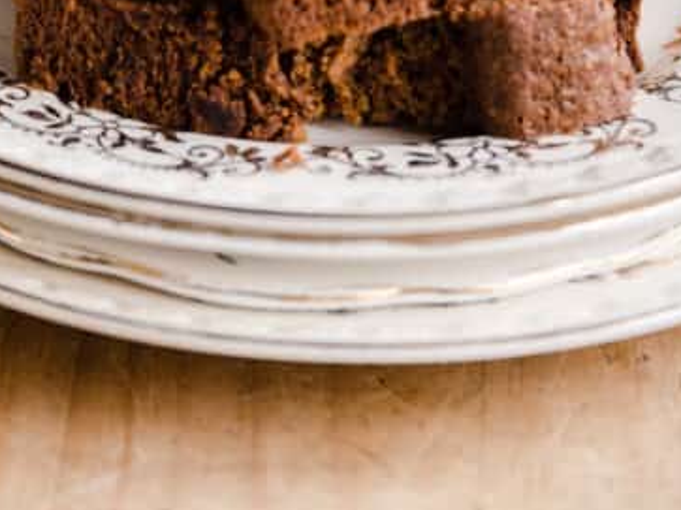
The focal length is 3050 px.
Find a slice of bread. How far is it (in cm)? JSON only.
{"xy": [273, 91], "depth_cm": 44.4}
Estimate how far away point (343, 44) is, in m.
0.446
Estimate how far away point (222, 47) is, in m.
0.443
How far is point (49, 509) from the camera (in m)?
0.416
